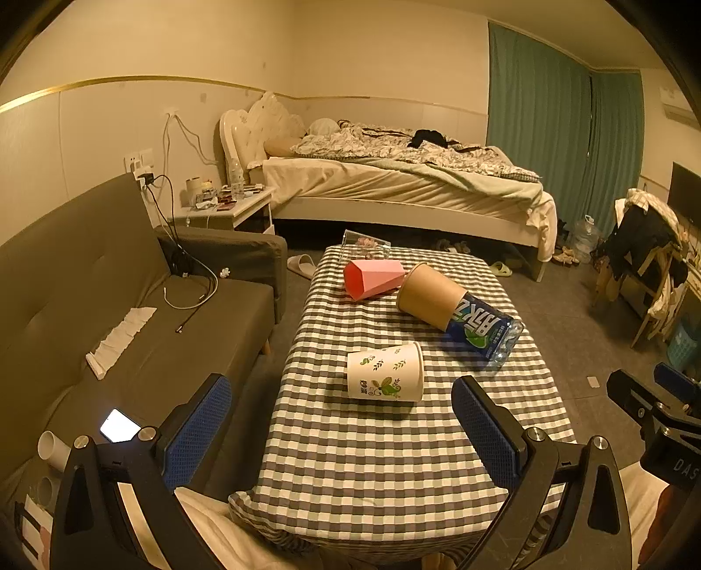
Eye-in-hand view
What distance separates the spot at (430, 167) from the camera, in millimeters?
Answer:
1337 mm
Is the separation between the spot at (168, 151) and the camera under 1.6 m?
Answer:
Yes
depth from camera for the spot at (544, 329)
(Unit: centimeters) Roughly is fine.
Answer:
114 cm
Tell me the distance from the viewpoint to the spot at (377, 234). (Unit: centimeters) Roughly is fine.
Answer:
165 cm
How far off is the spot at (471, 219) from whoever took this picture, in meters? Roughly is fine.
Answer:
1.38 m
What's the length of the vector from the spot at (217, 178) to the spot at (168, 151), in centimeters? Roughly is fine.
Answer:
47 cm
